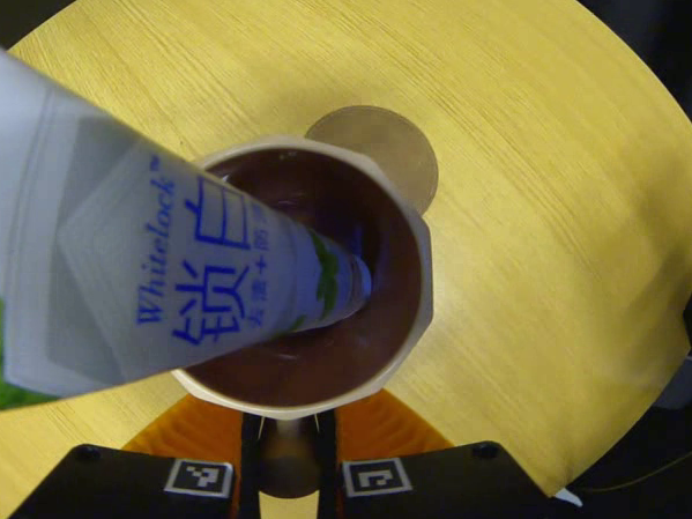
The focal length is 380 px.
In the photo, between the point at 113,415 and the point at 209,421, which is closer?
the point at 209,421

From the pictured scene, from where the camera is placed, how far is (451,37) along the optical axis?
10.69 inches

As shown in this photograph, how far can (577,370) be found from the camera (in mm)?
285

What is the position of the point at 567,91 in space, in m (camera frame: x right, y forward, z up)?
(0.234, 0.289, 0.178)

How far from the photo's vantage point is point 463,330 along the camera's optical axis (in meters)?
0.273

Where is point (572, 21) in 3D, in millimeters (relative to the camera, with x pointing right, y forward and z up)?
(301, 301, 312)

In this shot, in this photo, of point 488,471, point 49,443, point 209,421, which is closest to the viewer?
point 488,471

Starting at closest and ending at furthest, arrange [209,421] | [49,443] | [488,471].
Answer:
1. [488,471]
2. [209,421]
3. [49,443]

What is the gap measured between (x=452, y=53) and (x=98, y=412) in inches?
18.77

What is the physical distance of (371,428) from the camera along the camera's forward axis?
0.294ft

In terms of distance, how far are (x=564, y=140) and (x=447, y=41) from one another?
14.8cm

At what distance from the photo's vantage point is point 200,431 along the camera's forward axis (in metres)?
0.084

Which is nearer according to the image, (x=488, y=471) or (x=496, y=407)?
(x=488, y=471)

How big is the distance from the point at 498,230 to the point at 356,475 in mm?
251

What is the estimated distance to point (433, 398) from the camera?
26.9 centimetres

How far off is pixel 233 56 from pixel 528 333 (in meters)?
0.353

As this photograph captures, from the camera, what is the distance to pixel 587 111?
29.2 cm

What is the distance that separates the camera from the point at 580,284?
28.6cm

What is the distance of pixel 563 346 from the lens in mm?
283

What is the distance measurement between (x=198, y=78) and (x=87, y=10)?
0.190 meters

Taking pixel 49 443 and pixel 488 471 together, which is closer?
pixel 488 471

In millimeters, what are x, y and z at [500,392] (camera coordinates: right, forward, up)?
(133, 277, -130)

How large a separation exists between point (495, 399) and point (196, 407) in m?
0.262
